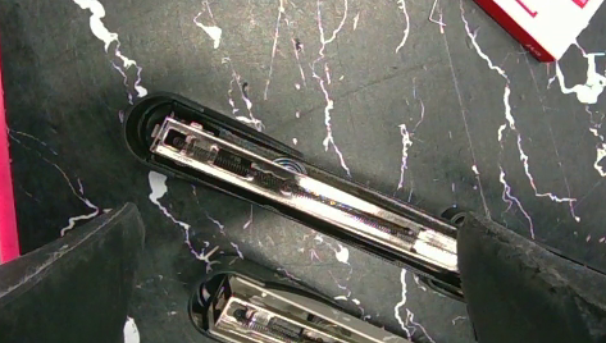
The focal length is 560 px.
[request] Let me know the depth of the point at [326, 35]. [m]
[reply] 0.220
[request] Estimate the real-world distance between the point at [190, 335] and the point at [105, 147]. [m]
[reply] 0.084
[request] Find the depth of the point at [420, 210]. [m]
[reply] 0.218
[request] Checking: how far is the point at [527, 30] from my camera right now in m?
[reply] 0.225
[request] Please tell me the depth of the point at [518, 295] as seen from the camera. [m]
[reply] 0.107
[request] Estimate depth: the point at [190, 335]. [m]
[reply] 0.229
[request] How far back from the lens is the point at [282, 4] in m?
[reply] 0.214
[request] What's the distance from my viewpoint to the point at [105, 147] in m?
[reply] 0.210
